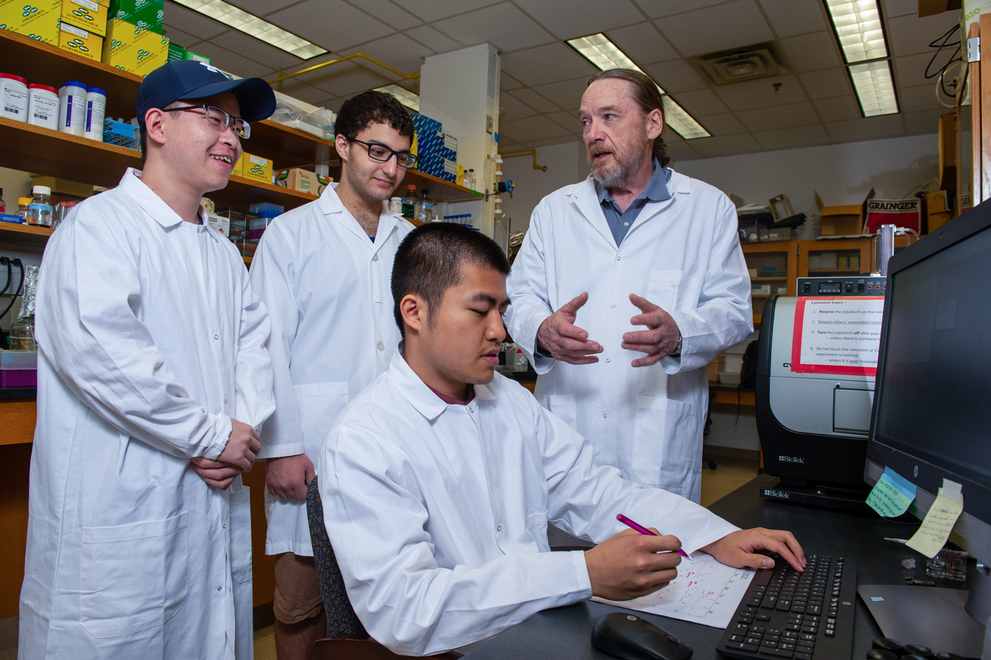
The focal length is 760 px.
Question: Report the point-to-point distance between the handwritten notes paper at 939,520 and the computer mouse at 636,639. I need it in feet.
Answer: Approximately 1.2 feet.

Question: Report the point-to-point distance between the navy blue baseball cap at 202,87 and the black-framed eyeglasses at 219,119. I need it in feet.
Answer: Approximately 0.2 feet.

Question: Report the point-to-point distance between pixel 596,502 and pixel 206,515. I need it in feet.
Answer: Approximately 2.2 feet.

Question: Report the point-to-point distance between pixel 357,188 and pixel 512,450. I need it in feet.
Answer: Approximately 2.7 feet.

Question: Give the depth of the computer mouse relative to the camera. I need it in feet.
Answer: It's roughly 2.4 feet from the lens.

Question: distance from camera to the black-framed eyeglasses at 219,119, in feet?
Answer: Around 4.6 feet.

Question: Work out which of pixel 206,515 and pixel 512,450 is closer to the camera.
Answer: pixel 512,450

